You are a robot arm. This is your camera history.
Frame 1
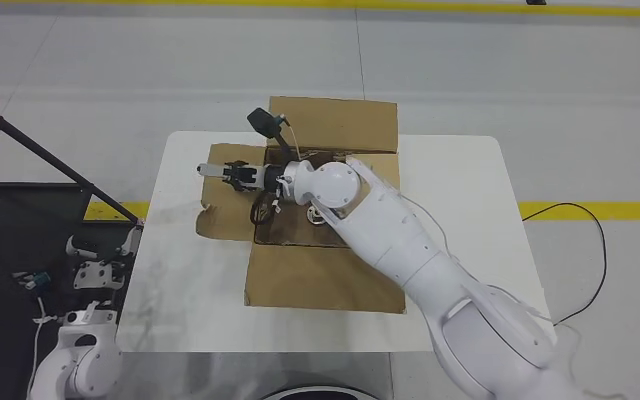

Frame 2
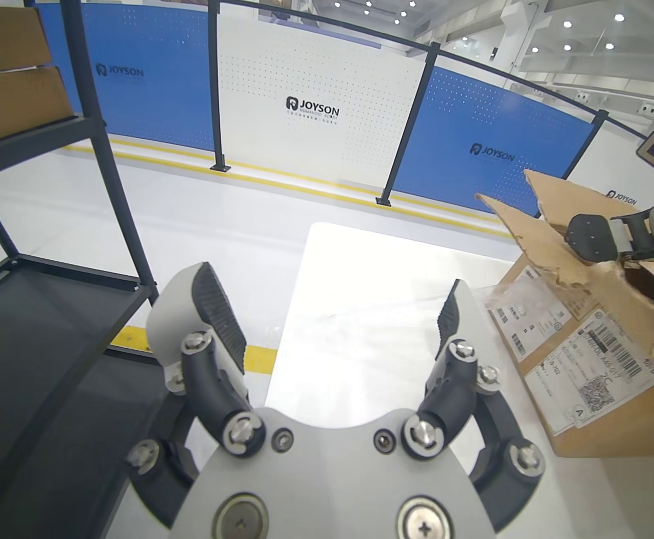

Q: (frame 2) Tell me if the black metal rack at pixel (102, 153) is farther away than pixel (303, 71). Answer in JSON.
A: {"result": false}
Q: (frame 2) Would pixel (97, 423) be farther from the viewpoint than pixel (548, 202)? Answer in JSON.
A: {"result": true}
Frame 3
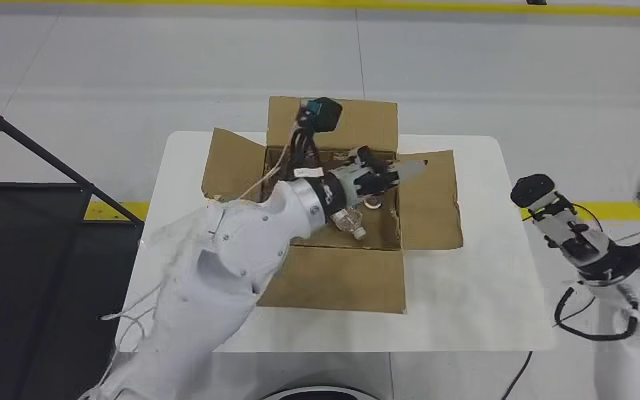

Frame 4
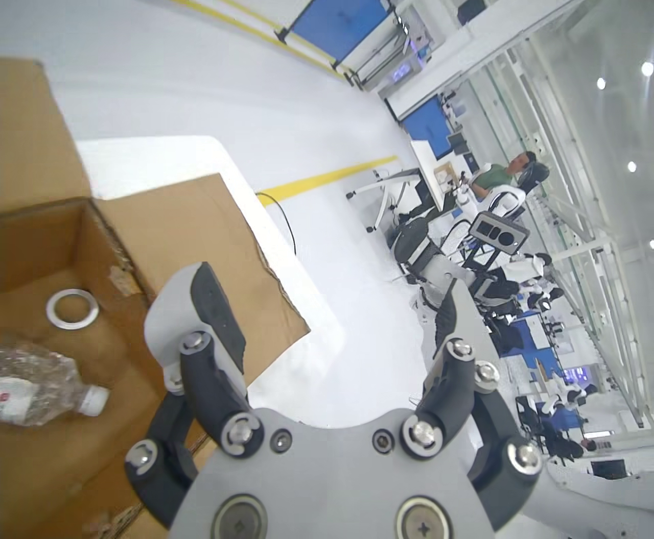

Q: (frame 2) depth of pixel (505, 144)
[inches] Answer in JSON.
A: {"result_in": 76.0}
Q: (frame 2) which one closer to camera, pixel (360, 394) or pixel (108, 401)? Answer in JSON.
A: {"result": "pixel (360, 394)"}
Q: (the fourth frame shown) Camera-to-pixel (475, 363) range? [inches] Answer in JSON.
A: {"result_in": 3.1}
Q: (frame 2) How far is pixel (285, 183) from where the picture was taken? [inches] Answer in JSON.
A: {"result_in": 81.8}
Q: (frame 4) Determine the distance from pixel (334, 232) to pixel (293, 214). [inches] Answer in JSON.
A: {"result_in": 17.6}
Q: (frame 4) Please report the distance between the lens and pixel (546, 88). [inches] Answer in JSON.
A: {"result_in": 171.2}
